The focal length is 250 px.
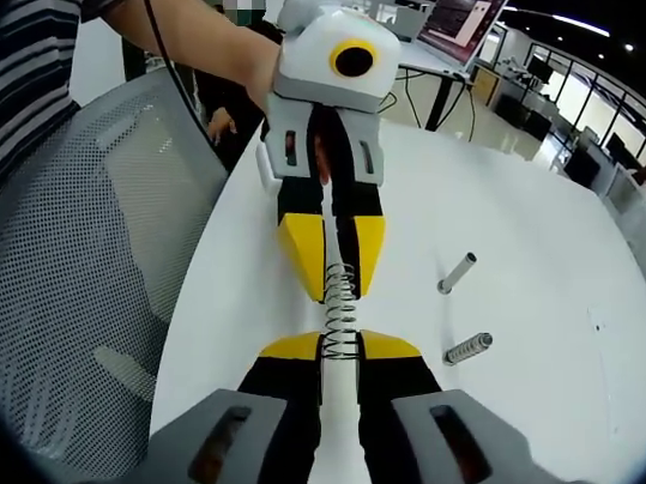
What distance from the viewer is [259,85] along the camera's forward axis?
0.179 metres

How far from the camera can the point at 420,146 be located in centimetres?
44.0

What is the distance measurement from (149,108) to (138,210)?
10.7 cm

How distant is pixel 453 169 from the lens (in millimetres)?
406

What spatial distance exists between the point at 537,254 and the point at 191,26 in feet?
1.802

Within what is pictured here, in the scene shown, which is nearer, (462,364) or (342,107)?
(342,107)

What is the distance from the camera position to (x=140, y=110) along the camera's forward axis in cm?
18.1

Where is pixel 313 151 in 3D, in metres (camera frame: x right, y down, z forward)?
(-0.006, -0.055, 0.147)

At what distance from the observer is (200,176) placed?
277 millimetres

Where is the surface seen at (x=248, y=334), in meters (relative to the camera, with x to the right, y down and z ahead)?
(-0.062, 0.078, 0.196)

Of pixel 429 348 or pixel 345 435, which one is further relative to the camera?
pixel 429 348

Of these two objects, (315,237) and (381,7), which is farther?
(381,7)

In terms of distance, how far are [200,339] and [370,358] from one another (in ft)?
0.536

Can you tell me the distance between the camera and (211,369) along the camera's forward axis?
0.172 meters

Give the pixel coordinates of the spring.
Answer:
(344, 309)

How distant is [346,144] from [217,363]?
0.193 metres

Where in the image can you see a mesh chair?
[70,300]

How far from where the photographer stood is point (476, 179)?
0.399 m

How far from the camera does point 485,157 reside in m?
0.473
